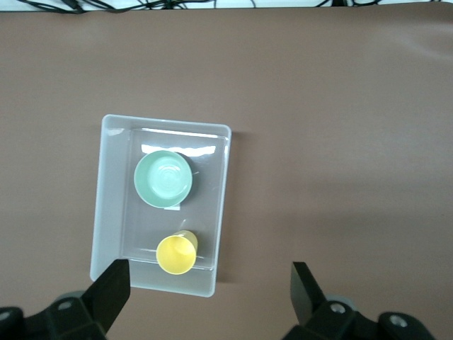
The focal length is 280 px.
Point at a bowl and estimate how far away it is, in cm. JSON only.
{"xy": [163, 179], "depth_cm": 61.3}
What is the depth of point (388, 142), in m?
0.58
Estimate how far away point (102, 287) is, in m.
0.12
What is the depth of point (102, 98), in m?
0.61
